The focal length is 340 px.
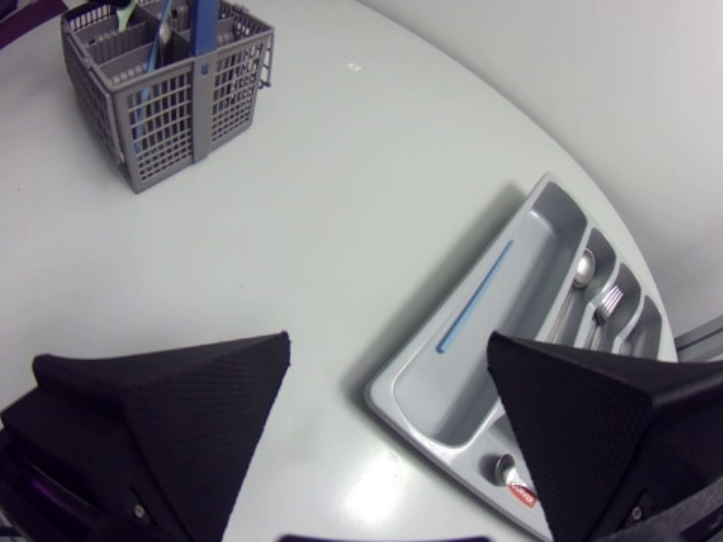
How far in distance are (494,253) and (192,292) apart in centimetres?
25.4

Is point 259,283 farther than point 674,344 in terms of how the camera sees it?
No

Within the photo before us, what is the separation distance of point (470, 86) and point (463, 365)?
0.507 meters

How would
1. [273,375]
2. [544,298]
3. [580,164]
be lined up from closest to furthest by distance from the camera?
[273,375] → [544,298] → [580,164]

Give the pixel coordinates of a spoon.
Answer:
[583, 268]

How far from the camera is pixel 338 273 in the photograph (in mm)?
287

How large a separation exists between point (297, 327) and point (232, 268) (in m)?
0.069

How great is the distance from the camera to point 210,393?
0.066 meters

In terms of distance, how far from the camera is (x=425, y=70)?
51.1cm

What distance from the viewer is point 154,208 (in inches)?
10.05

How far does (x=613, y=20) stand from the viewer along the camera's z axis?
35.0 cm

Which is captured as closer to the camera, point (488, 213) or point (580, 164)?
point (488, 213)

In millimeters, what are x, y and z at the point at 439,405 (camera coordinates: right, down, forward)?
(61, 111, 260)

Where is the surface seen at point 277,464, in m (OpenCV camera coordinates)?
(-0.060, 0.134, 0.206)

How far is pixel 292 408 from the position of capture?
0.745ft

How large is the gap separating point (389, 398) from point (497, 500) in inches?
4.88

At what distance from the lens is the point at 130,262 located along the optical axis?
0.230 meters

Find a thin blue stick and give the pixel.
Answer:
(475, 298)

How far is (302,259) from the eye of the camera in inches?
11.10
